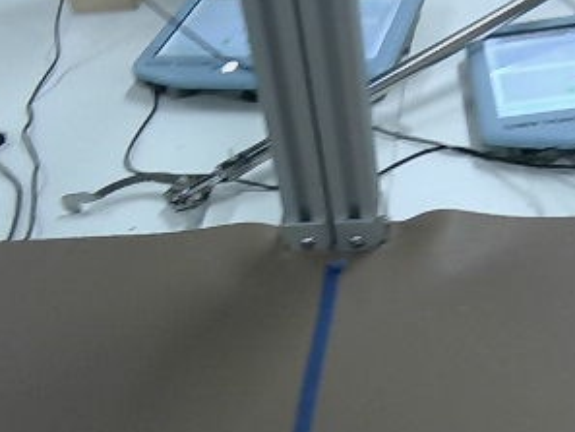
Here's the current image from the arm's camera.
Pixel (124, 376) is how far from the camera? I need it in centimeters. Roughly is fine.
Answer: about 54 cm
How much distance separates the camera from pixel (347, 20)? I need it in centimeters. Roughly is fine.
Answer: about 49 cm
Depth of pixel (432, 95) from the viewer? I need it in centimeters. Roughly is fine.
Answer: about 92 cm
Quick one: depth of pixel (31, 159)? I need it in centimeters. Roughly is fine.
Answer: about 96 cm
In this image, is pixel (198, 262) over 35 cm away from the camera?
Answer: yes
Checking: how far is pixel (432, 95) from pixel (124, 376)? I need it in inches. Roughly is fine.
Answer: about 20 in
